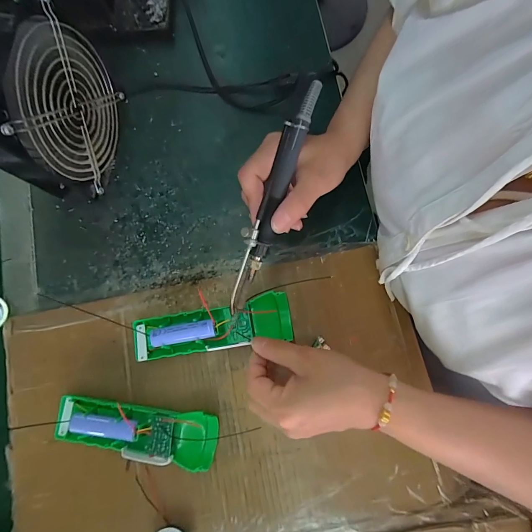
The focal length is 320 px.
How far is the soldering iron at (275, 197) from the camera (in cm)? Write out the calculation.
Opposite edges: (312, 81), (234, 315)
Real size across the view ≈ 20.3 cm
Apparent size = sqrt((312 - 234)^2 + (315 - 81)^2) = 247 px
Depth = focal length * real size / apparent size = 320 * 20.3 / 247 = 26.3 cm
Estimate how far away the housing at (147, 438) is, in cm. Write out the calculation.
Opposite edges: (57, 417), (217, 444)
Real size across the view ≈ 15.7 cm
Apparent size = sqrt((217 - 57)^2 + (444 - 417)^2) = 162 px
Depth = focal length * real size / apparent size = 320 * 15.7 / 162 = 31.0 cm
